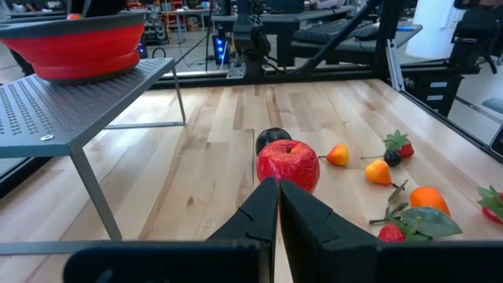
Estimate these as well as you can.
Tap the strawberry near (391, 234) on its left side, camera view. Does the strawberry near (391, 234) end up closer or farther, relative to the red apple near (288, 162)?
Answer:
Farther.
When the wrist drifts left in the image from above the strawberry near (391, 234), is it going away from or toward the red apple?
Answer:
Toward.
